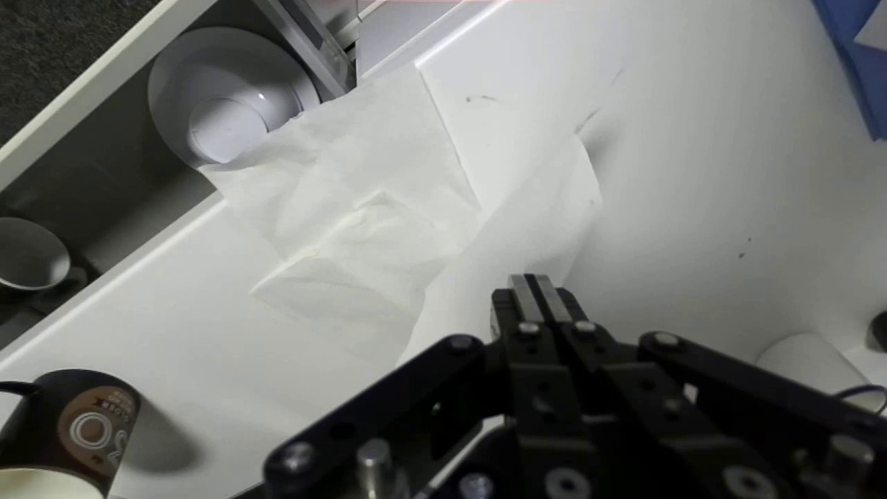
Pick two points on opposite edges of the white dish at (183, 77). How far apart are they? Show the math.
True size ≈ 15.1 cm
Opposite edges: (157, 129), (281, 48)
Size in the image = √((281 − 157)² + (129 − 48)²) = 148 px
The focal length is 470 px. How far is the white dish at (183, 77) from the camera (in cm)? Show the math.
Distance from the camera = focal length × true size ÷ size in the image = 470 × 15.1 ÷ 148 = 48.0 cm
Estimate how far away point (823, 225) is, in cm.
42.4
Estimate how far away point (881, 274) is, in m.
0.478
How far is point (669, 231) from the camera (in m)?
0.401
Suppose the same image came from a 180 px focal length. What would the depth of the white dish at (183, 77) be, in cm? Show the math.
Distance from the camera = focal length × true size ÷ size in the image = 180 × 15.1 ÷ 148 = 18.4 cm
